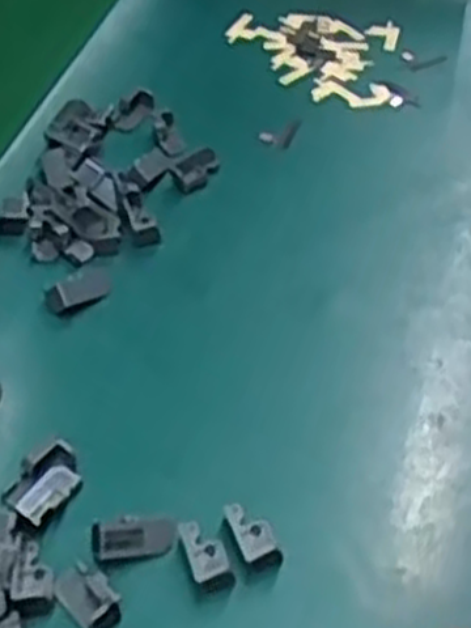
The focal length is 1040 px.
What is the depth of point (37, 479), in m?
0.30
